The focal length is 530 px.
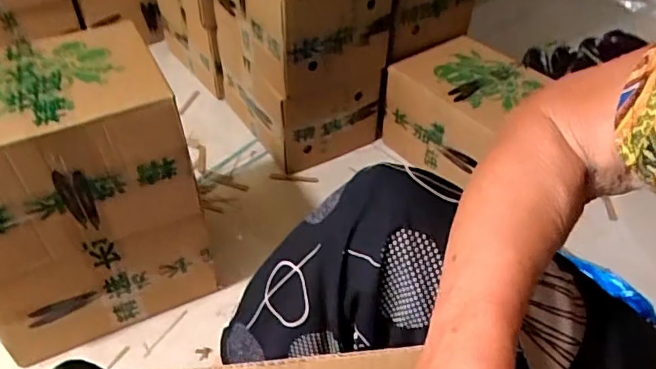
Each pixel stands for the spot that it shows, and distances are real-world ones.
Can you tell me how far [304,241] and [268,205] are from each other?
562 mm

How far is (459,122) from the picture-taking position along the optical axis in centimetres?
88.9

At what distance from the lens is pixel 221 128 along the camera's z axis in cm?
117.1

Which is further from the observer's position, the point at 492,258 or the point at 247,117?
the point at 247,117

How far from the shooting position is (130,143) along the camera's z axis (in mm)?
573

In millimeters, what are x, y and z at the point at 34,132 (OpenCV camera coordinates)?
(-292, -52, 523)

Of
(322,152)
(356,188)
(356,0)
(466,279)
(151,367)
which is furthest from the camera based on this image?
(322,152)

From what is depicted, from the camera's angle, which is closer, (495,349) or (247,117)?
(495,349)

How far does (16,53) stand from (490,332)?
62.9 centimetres

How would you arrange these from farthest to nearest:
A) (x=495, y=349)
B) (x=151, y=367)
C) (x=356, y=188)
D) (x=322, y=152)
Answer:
(x=322, y=152) → (x=151, y=367) → (x=356, y=188) → (x=495, y=349)

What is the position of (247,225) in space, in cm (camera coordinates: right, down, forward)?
(-14.7, 7.4, 95.6)

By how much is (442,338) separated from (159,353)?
58.3cm

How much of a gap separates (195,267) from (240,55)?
435 mm

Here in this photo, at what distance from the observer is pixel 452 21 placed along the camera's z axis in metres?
1.044

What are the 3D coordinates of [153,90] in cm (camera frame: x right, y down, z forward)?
(-18.7, -10.0, 56.3)

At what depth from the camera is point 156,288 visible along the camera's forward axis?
742mm

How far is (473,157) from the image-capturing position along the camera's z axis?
89.4 centimetres

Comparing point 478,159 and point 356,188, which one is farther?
point 478,159

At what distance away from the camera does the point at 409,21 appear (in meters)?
0.947

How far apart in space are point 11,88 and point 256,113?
19.26 inches

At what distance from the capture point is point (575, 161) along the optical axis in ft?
0.986

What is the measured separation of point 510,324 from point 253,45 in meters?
0.770

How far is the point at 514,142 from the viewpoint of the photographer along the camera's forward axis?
0.322 metres
